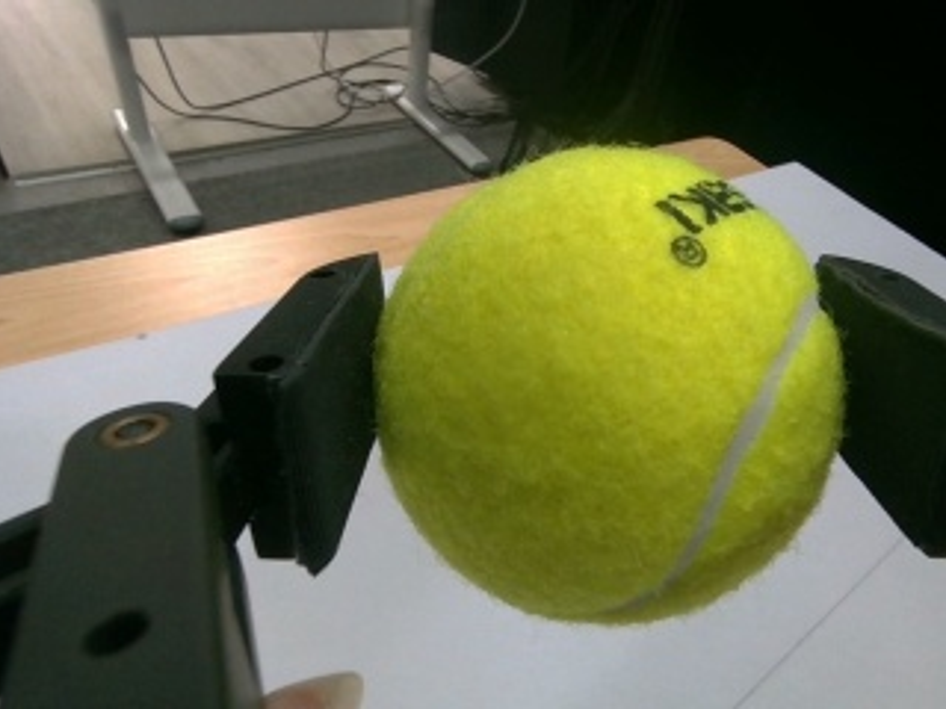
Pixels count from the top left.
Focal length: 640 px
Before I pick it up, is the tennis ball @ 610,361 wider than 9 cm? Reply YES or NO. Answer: NO
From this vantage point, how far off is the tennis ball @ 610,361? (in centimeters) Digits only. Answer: 7.6
